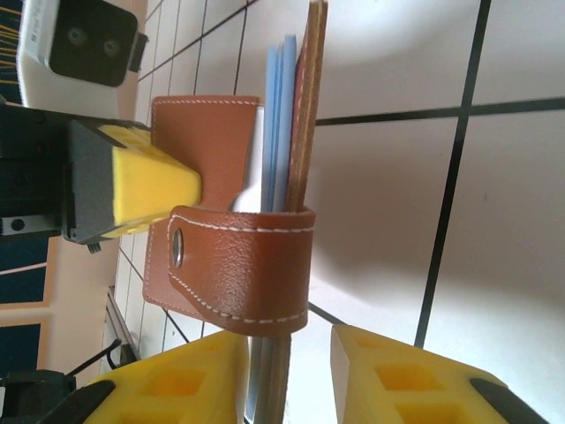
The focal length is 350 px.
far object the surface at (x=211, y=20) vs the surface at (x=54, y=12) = The surface at (x=211, y=20).
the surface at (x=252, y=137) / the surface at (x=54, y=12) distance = 11.4 centimetres.
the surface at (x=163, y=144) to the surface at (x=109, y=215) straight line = 4.1 centimetres.
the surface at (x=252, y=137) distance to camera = 14.7 centimetres.
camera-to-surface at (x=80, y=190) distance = 16.5 centimetres.
